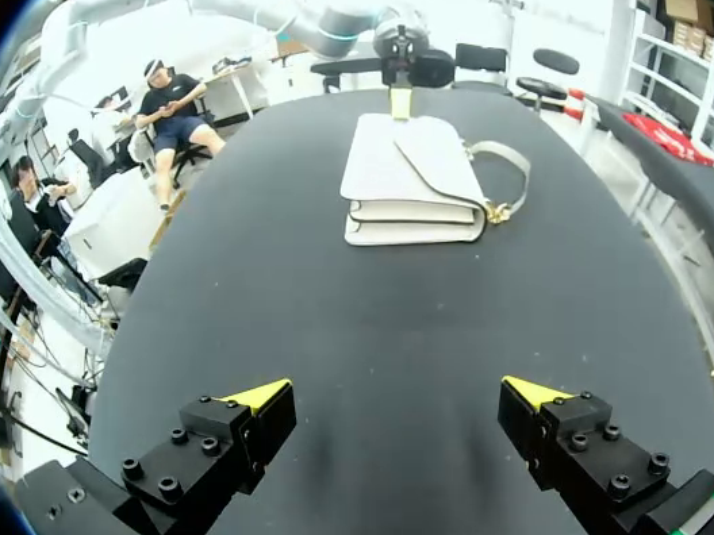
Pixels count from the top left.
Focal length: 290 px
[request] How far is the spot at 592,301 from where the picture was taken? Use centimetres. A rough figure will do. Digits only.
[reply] 20
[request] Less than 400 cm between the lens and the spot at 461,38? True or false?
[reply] true
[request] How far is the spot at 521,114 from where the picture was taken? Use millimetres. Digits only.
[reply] 511
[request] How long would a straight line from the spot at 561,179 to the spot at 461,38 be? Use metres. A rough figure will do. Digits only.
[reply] 2.18
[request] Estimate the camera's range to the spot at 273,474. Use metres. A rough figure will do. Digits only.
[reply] 0.15
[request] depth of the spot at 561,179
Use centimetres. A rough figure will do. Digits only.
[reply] 33
